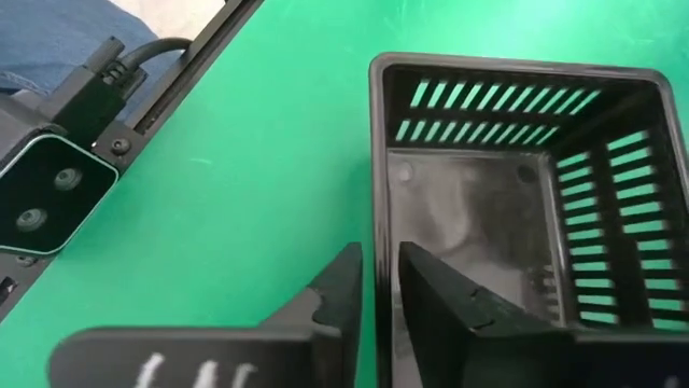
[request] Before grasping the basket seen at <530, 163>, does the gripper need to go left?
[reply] nope
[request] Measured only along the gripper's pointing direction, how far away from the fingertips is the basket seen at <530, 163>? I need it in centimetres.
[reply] 5.8 centimeters
